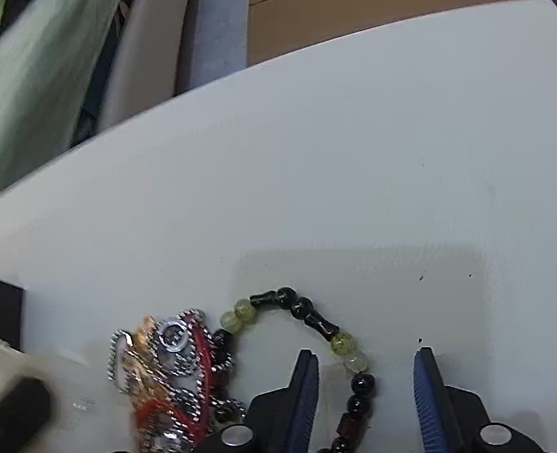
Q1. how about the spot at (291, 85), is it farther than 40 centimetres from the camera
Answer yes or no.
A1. no

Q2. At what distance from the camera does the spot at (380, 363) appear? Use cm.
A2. 12.3 centimetres from the camera.

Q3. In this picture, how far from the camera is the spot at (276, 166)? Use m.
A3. It's about 0.167 metres away.

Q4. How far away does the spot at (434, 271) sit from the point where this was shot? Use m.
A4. About 0.127 metres from the camera.

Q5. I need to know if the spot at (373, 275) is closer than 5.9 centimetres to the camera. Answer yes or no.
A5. no

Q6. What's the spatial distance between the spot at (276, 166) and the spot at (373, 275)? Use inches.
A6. The distance is about 2.5 inches.

